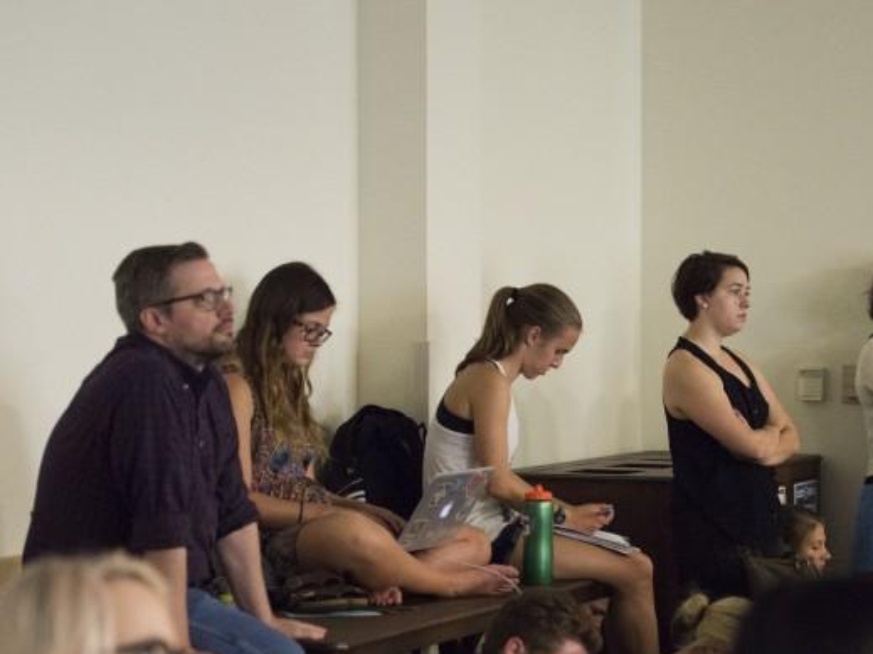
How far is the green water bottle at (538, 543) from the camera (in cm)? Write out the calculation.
Endpoints: (538, 485), (537, 588)
Real size: about 28.4 cm
Size in the image = sqrt((538 - 537)^2 + (588 - 485)^2) = 103 px
Focal length: about 2150 px
Depth = focal length * real size / size in the image = 2150 * 28.4 / 103 = 592.8 cm
